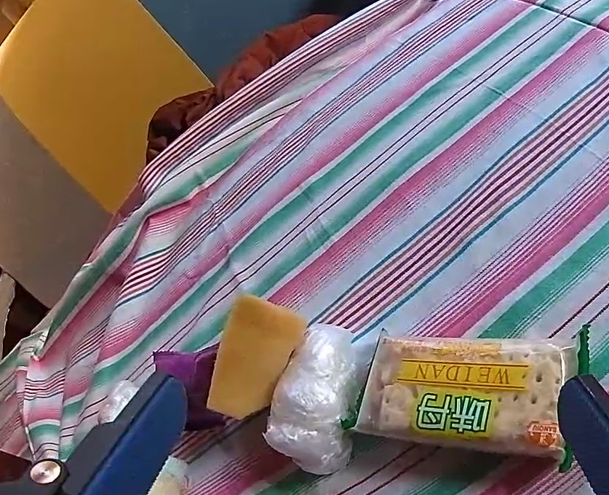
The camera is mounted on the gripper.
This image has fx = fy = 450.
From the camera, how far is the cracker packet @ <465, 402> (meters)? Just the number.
0.160
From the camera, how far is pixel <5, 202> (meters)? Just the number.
0.900
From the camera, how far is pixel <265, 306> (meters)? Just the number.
0.216
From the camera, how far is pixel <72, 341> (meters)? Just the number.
0.444
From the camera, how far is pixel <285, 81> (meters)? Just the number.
0.437
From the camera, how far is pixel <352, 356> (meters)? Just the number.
0.214
